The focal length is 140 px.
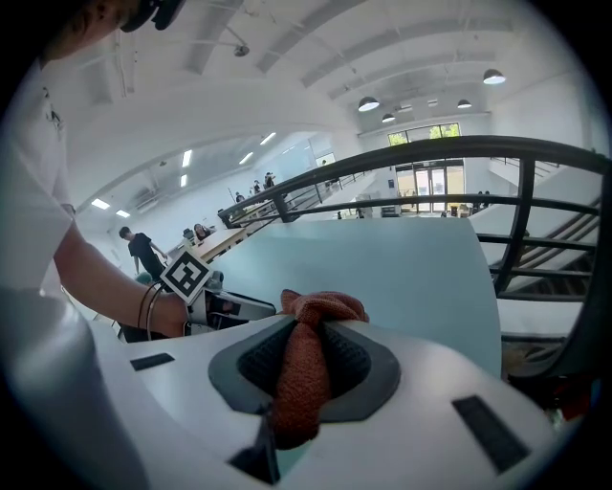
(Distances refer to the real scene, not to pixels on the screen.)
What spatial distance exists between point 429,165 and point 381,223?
7.770 meters

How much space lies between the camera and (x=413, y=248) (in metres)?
0.352

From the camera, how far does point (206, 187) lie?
16.808ft

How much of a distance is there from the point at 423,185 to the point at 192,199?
10.335 m

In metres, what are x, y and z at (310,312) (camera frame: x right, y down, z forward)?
(0.003, 0.046, 0.094)

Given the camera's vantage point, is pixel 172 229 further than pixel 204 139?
Yes

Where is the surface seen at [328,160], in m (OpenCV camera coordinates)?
(0.856, -3.263, 5.056)

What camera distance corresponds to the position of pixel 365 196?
21.854 ft

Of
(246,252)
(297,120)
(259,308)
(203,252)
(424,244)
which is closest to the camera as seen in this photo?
(259,308)

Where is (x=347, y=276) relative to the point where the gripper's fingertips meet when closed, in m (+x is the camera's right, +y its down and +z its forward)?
(0.117, 0.029, 0.264)

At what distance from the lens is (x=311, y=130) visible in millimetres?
3487

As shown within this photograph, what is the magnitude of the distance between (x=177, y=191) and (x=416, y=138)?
10274mm

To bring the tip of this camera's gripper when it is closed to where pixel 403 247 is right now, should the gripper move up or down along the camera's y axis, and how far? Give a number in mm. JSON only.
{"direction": "up", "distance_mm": 47}

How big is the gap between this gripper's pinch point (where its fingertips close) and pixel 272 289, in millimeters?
354

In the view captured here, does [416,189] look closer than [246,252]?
No

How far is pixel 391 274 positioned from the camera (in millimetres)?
315

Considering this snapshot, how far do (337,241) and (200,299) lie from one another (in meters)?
0.465

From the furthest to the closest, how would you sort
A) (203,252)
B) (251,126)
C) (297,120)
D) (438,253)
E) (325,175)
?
(297,120) > (251,126) > (203,252) > (325,175) > (438,253)

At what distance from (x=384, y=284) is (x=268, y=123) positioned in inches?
143.93

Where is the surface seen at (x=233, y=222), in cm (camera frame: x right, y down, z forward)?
(-116.5, -36.6, 217.2)

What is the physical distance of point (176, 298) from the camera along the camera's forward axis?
6.73 inches

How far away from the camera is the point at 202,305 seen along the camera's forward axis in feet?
0.584

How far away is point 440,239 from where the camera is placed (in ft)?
1.075

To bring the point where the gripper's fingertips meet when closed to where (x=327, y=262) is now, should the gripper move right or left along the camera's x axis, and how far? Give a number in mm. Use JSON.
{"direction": "right", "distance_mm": 75}

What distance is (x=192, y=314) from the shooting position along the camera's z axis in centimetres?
17.2

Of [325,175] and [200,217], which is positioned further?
[200,217]

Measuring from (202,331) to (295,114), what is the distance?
4.495 m
